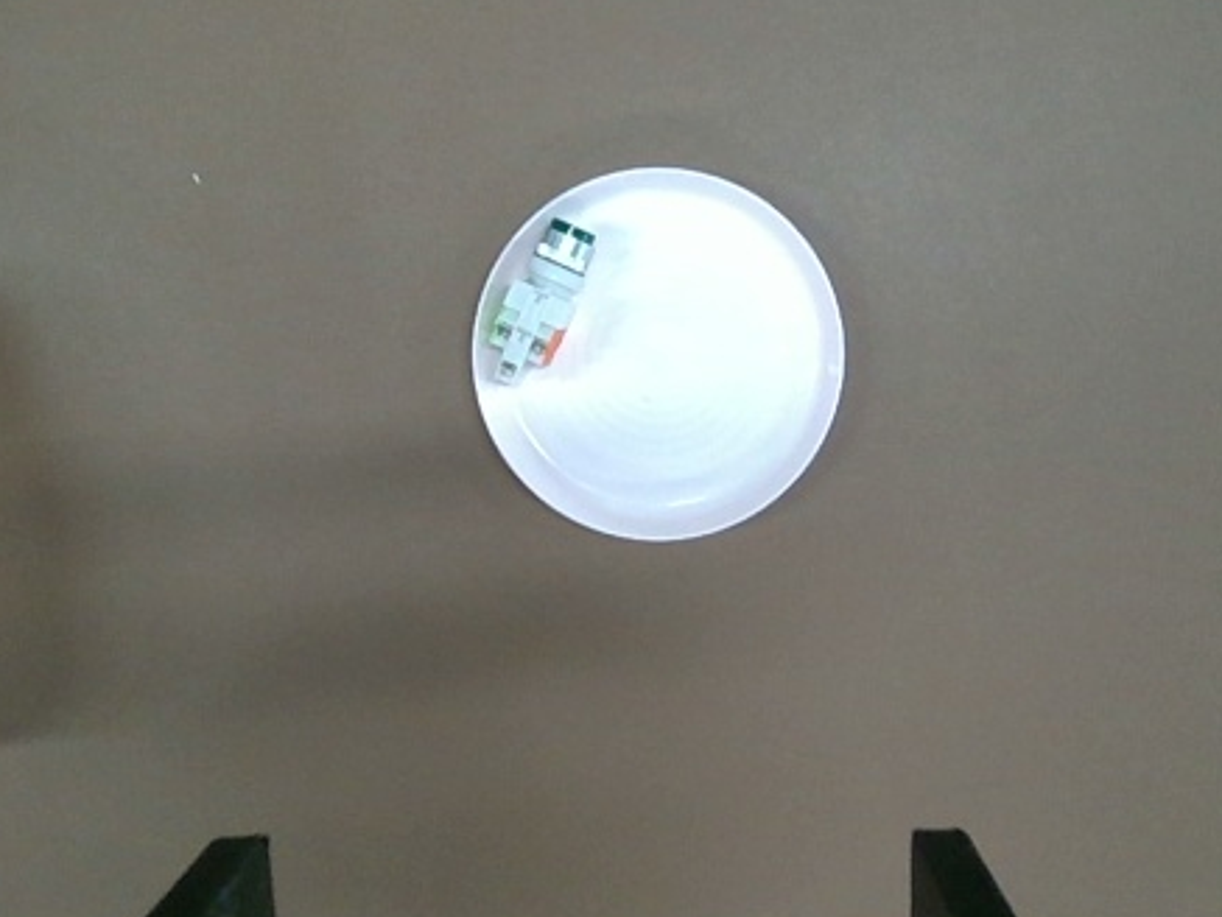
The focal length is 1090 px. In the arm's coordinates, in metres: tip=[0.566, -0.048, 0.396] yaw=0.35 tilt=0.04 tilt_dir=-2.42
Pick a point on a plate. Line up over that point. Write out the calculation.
Plate: pixel (678, 412)
Spot straight below the gripper: (666, 473)
Offset right in the picture ≈ 0.006 m
Offset up in the picture ≈ 0.032 m
Picture right, in the arm's axes = (cos(yaw), sin(yaw)) = (cos(0.35), sin(0.35)) = (0.939, 0.343)
Picture up, in the arm's axes = (-sin(yaw), cos(yaw)) = (-0.343, 0.939)
Move = offset right · picture right + offset up · picture up = 0.006 · (0.939, 0.343) + 0.032 · (-0.343, 0.939) = (-0.005, 0.032) m
Goal = tip + move = (0.566, -0.048) + (-0.005, 0.032) = (0.561, -0.016) m
Distance to move = √((-0.005)² + 0.032²) = 0.032 m
Lined up before moving (within 0.02 m)? 0.032 ≥ 0.02, so no
